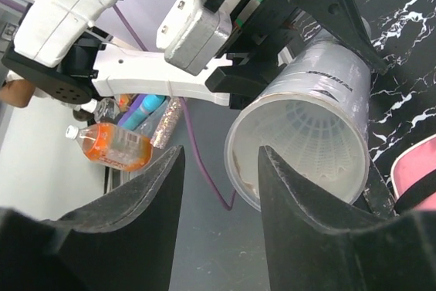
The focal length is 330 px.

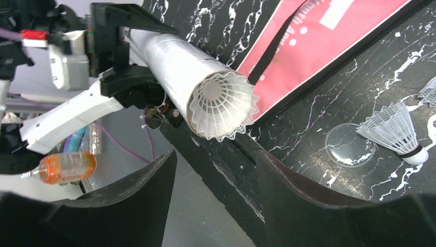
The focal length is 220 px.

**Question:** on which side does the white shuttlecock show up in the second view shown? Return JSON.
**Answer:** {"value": "right"}

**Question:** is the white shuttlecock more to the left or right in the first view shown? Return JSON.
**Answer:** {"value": "right"}

